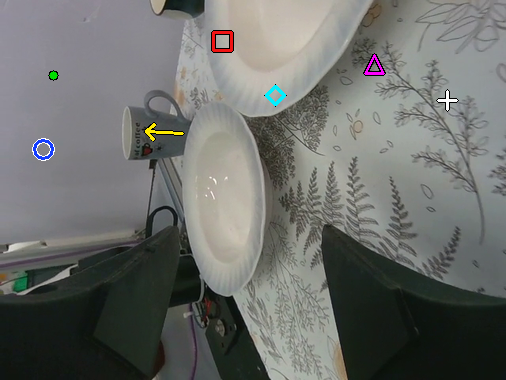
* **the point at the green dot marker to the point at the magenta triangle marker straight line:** 47 cm
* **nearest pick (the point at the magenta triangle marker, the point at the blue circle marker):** The point at the magenta triangle marker
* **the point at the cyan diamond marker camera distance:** 20 cm
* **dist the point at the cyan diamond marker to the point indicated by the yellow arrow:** 23 cm
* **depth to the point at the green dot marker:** 45 cm
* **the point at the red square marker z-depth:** 27 cm
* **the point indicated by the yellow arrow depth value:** 38 cm
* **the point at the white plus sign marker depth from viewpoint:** 15 cm
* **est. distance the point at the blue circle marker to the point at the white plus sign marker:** 58 cm
